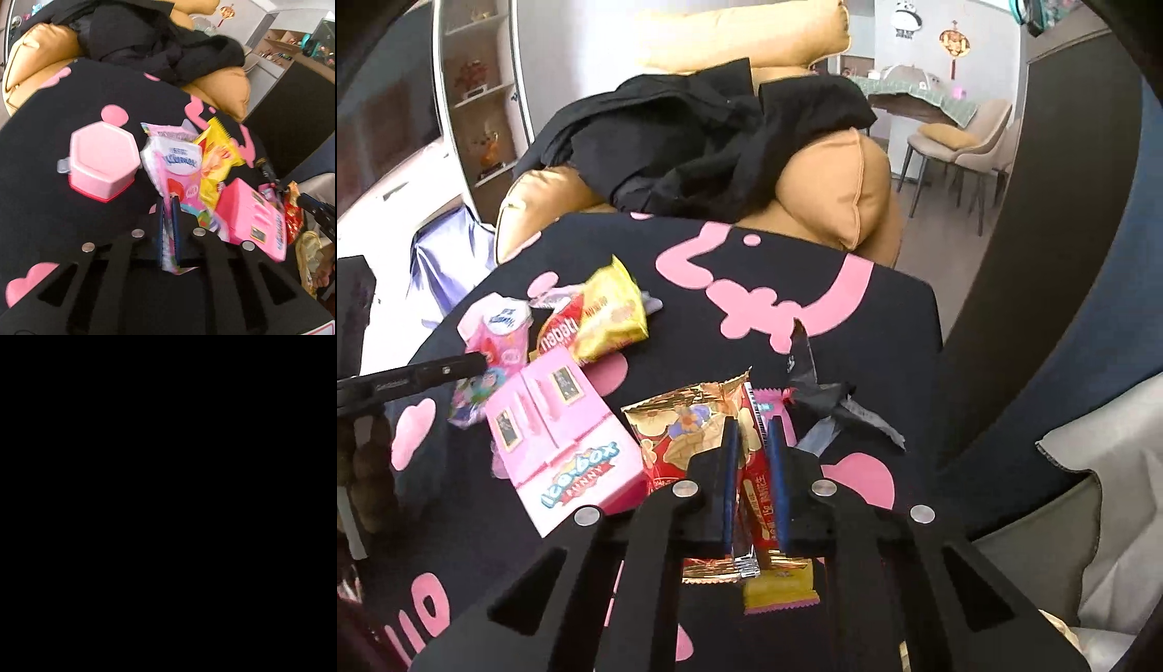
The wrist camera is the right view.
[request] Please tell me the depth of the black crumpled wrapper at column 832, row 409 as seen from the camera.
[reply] 183 millimeters.
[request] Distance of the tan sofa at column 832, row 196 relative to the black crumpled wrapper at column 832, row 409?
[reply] 265 millimeters.
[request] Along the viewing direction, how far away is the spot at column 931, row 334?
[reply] 259 millimeters.
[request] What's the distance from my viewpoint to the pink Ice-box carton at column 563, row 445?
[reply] 138 millimeters.
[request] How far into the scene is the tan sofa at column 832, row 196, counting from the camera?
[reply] 336 millimeters.
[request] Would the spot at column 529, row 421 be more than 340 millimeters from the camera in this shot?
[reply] No.
